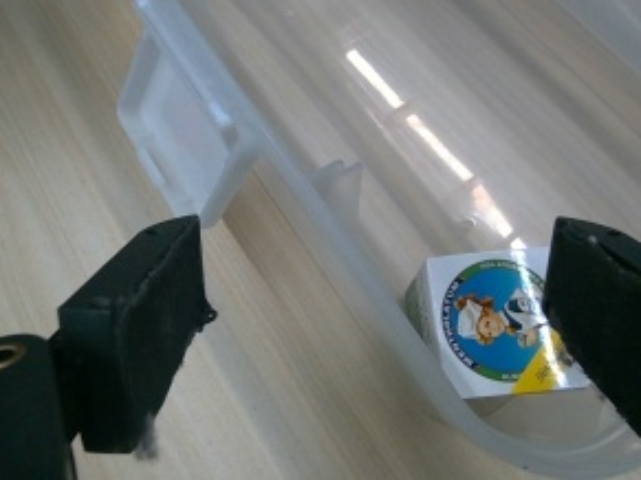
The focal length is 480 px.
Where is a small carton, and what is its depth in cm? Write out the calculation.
Pixel: (474, 311)
Edges: (487, 254), (502, 394)
Size in pixels = √((502 - 487)² + (394 - 254)²) = 141 px
Physical size ≈ 4.3 cm
Depth = focal length · physical size / size in pixels = 480 · 4.3 / 141 = 14.6 cm
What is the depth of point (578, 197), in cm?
23.8
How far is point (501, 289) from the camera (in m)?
0.152
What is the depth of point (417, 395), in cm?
20.6
